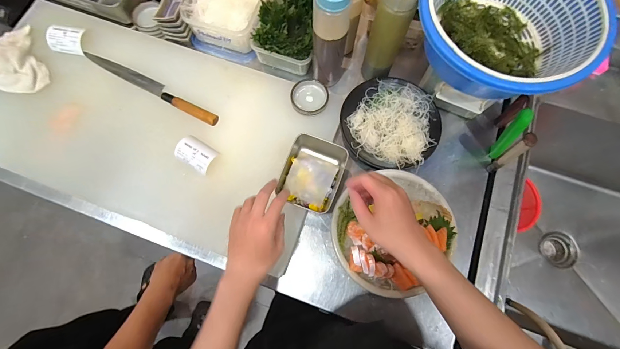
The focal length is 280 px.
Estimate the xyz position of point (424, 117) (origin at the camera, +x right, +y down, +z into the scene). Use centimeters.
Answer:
(25.0, -12.3, 60.6)

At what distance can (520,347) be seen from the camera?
30.6 cm

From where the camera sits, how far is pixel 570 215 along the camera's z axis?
0.859 meters

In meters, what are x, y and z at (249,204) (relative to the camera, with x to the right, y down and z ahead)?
(-0.093, 0.046, 0.430)

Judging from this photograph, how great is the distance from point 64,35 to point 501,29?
90.4 centimetres

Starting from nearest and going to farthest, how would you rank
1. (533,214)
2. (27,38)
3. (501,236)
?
(501,236) < (27,38) < (533,214)

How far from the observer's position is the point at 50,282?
128.7cm

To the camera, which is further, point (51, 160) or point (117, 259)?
point (117, 259)

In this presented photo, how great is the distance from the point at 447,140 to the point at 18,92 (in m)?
0.932

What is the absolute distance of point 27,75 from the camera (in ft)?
2.013

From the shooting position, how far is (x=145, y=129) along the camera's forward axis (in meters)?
0.596

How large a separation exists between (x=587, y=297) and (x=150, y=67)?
1.309 metres

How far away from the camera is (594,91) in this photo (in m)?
0.656

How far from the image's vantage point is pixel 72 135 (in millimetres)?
583

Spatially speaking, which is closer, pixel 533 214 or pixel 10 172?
pixel 10 172

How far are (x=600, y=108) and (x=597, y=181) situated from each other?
0.399m

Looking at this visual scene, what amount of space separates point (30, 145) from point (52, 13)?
0.347 meters

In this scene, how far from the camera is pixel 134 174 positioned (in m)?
0.587

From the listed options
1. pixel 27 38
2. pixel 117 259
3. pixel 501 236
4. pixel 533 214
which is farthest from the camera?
pixel 117 259

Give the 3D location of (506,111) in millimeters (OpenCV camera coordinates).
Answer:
(434, -139, 617)

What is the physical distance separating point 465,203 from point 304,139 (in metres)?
0.360

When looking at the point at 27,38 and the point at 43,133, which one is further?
the point at 27,38

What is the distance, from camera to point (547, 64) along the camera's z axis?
487 mm
